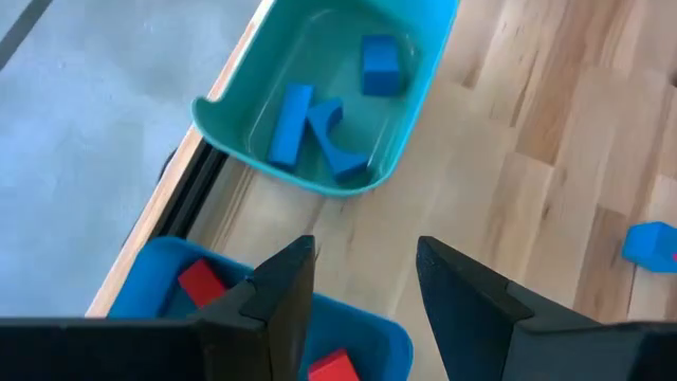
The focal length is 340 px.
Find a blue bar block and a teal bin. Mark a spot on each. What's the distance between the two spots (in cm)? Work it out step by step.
Blue bar block: pixel (650, 248), depth ≈ 26.4 cm
Teal bin: pixel (304, 51), depth ≈ 32.1 cm
Offset in the image plane ≈ 32.7 cm
Depth offset = 32.1 - 26.4 = 5.7 cm
Distance = √(offset in the image plane² + depth offset²) = √(32.7² + 5.7²) = 33.2 cm
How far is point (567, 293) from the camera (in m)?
0.279
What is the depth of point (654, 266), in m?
0.272
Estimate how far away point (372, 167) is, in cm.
29.7
